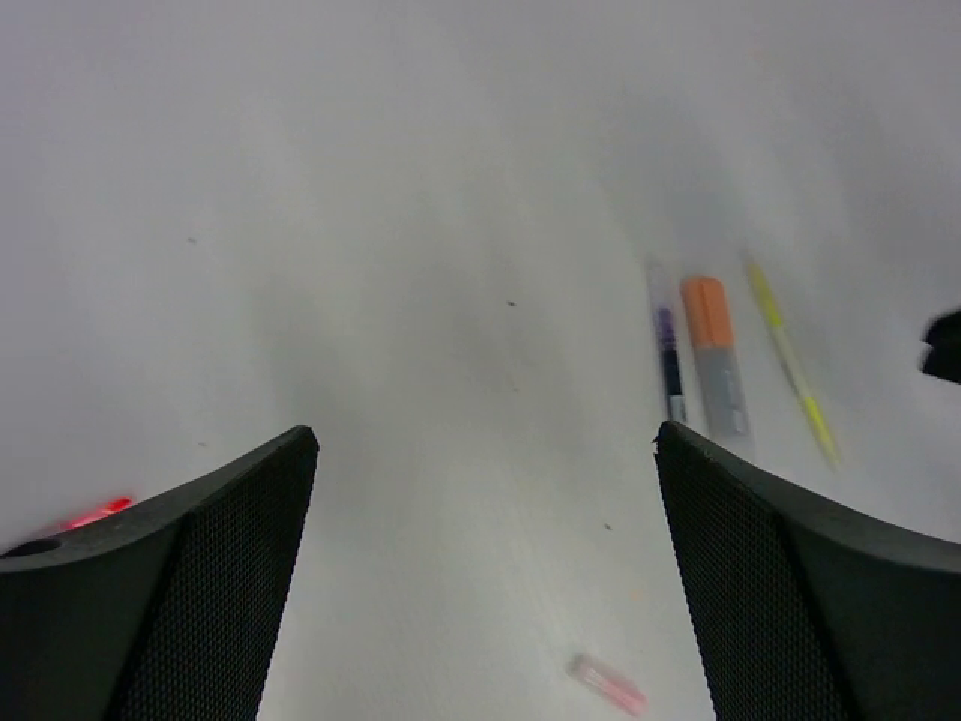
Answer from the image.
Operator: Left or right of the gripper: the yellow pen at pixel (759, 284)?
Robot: right
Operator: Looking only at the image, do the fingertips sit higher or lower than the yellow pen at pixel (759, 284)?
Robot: lower
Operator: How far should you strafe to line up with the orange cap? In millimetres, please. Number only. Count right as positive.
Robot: 136
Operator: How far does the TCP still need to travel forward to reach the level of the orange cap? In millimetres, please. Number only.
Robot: 179
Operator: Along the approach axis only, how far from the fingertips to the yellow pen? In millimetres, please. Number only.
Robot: 209
